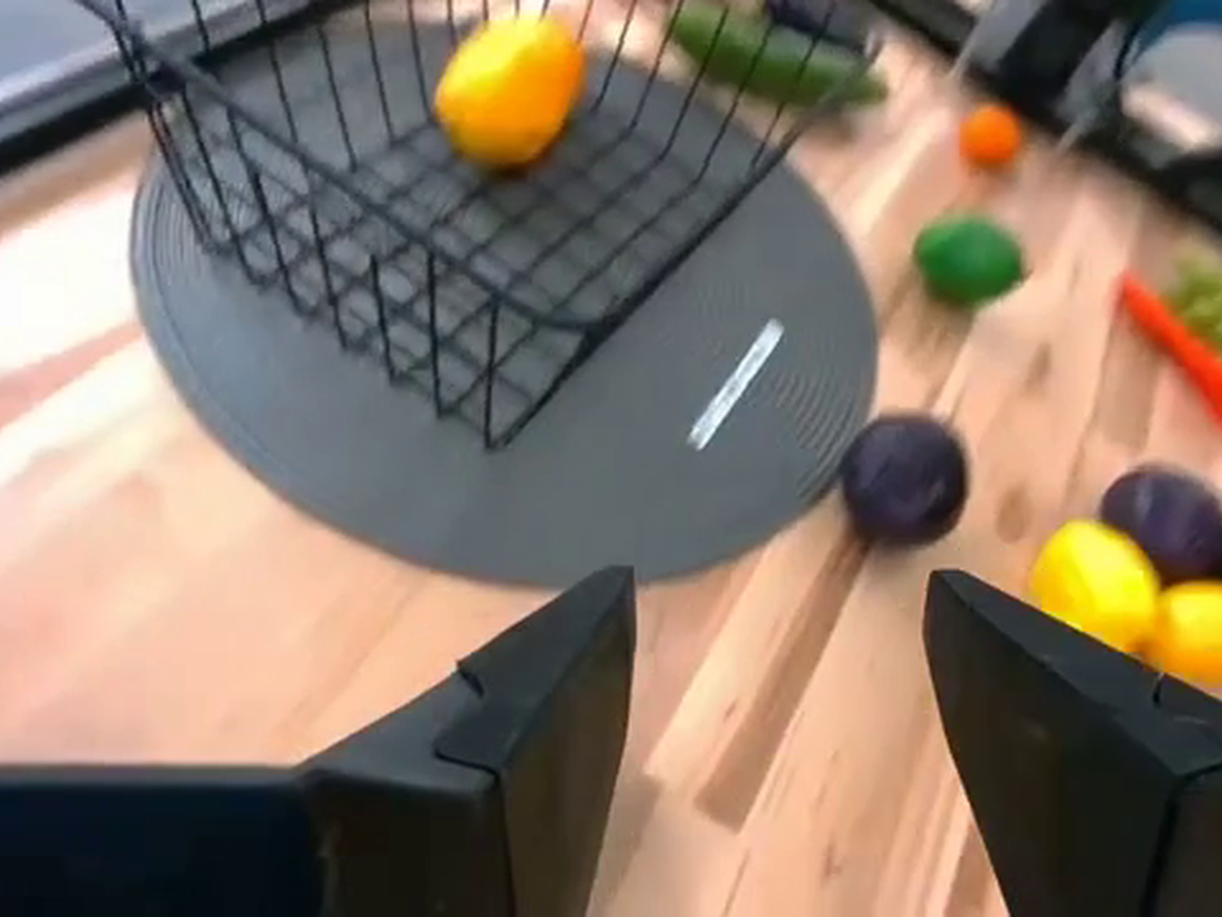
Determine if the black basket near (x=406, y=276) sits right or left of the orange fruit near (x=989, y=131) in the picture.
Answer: left
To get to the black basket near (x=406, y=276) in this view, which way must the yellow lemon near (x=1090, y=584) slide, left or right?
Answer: left
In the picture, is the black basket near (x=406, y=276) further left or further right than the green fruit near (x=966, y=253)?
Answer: left
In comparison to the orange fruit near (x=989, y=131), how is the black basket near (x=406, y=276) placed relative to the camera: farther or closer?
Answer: closer
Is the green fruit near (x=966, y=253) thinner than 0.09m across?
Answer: yes
